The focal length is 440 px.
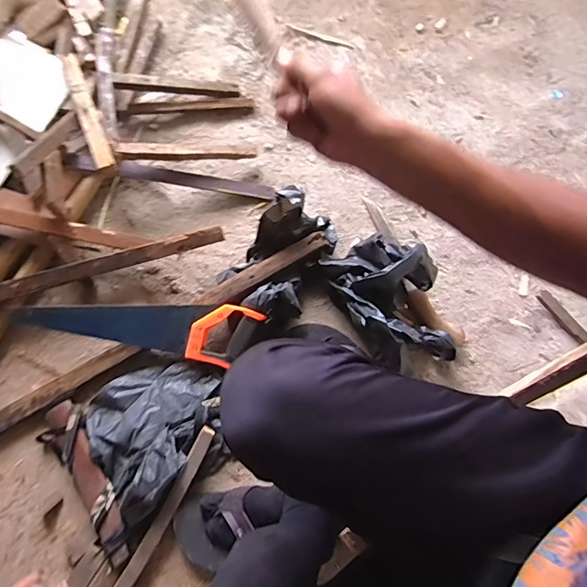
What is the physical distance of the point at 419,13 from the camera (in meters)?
1.104

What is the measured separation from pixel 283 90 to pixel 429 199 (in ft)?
0.584

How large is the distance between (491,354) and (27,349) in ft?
2.957

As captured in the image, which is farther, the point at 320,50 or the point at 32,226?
the point at 320,50

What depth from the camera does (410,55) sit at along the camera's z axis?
3.521 ft

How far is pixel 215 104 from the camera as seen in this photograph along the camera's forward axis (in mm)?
1034

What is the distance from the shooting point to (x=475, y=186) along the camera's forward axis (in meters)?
0.385

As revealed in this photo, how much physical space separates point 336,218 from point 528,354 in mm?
479

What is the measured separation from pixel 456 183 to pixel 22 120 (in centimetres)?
92.0

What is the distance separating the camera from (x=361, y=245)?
855mm

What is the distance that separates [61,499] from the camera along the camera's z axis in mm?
750

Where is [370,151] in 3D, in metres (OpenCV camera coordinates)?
(0.072, -0.132, 0.405)

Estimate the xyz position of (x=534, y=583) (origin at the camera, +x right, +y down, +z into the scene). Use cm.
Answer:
(19.5, 23.5, 35.3)

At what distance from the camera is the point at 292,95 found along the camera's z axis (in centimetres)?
41.7

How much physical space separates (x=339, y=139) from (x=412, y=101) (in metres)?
0.746

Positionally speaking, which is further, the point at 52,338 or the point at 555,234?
the point at 52,338

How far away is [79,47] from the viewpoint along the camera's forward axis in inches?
39.61

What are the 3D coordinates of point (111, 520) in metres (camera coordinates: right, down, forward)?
(-0.294, 0.367, 0.704)

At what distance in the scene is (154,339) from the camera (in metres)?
0.813

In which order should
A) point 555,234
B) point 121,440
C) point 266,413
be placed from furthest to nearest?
point 121,440, point 555,234, point 266,413

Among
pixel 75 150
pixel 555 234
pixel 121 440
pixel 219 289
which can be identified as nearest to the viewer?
pixel 555 234

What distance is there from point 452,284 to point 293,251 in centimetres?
34.0

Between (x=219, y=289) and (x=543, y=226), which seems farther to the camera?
(x=219, y=289)
